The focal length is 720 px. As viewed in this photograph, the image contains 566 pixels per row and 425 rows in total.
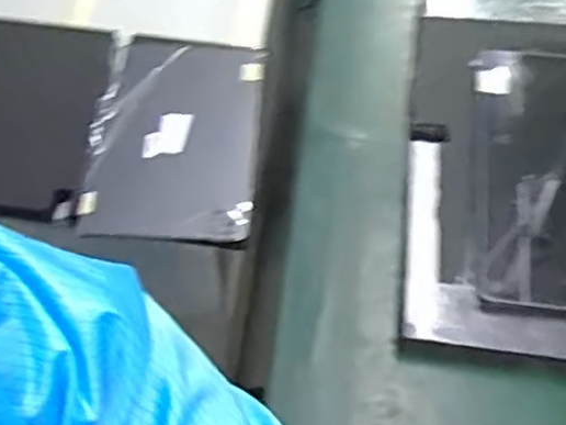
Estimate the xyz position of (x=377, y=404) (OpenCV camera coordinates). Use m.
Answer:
(0.068, 0.139, 0.517)

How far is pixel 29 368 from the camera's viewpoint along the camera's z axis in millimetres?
316

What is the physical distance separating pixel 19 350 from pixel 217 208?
412 mm

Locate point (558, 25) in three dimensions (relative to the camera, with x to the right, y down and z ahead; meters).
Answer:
(0.260, -0.175, 0.691)

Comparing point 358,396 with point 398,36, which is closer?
point 358,396

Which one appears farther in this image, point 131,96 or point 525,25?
point 131,96

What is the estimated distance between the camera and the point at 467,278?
0.54 m

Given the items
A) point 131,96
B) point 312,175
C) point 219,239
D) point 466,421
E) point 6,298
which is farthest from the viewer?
point 131,96

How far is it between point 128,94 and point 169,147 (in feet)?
0.26

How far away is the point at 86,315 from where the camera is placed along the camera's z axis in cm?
33.3

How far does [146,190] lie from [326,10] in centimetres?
26.9

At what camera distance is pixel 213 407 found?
371 millimetres

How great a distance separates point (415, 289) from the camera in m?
0.54

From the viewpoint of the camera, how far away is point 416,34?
0.71 m

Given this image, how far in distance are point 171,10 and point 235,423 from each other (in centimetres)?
67.2

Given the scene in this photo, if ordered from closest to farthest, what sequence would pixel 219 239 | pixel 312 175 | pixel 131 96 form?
pixel 312 175
pixel 219 239
pixel 131 96

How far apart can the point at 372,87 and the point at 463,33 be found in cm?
10.3

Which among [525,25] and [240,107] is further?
[240,107]

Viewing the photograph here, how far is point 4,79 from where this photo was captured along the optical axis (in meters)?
0.82

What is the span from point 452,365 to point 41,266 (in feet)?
1.05

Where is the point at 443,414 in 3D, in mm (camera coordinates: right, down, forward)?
(115, 145, 514)

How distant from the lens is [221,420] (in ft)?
1.21

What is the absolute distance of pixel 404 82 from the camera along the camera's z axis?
67.4 cm
